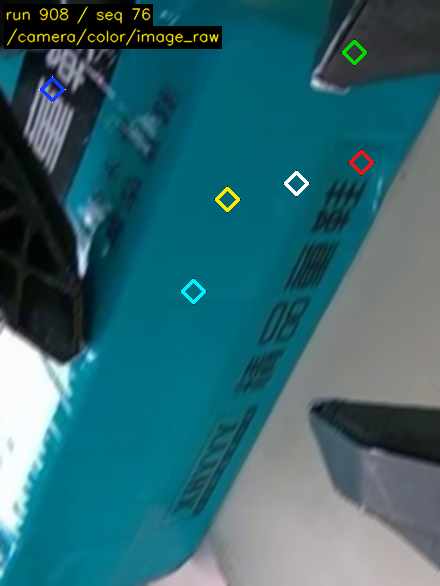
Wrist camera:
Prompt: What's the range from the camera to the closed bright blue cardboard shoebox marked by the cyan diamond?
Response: 200 millimetres, roughly.

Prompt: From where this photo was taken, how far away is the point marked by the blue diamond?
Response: Roughly 201 millimetres.

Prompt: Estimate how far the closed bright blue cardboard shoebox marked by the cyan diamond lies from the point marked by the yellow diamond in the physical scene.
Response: Estimated: 25 millimetres.

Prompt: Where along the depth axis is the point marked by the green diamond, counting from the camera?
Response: It's roughly 94 millimetres from the lens.

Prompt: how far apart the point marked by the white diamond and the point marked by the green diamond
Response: Approximately 103 millimetres.

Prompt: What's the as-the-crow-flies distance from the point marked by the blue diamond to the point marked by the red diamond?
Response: About 78 millimetres.

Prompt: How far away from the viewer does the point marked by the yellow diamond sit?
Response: I'd say 187 millimetres.

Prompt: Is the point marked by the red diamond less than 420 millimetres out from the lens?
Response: Yes.

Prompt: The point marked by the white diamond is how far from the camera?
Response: 198 millimetres or so.

